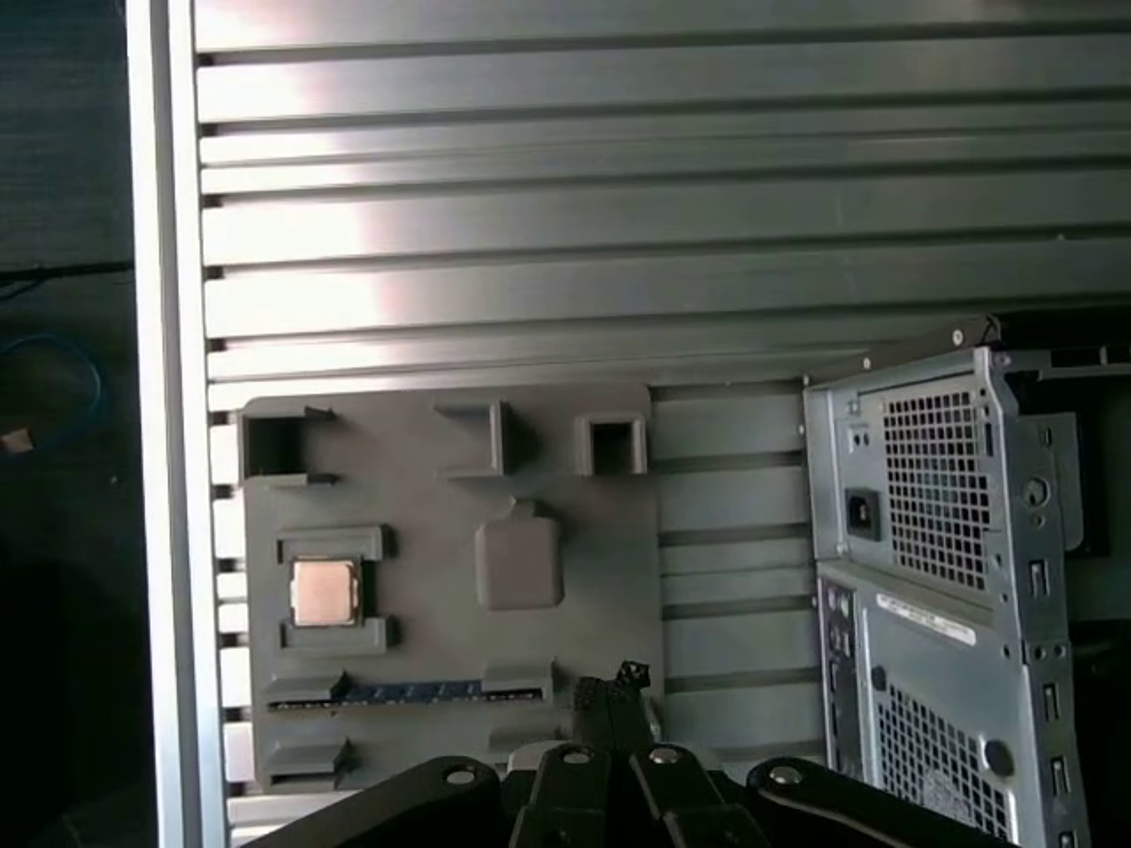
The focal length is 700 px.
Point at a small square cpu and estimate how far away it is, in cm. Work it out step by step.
Pixel: (324, 583)
Edges: (326, 560), (326, 626)
Size in the image = 626 − 560 = 66 px
Physical size ≈ 3.3 cm
Depth = focal length × physical size / size in the image = 700 × 3.3 / 66 = 35.0 cm
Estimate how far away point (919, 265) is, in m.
0.390
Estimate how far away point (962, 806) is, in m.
0.253
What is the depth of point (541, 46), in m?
0.389
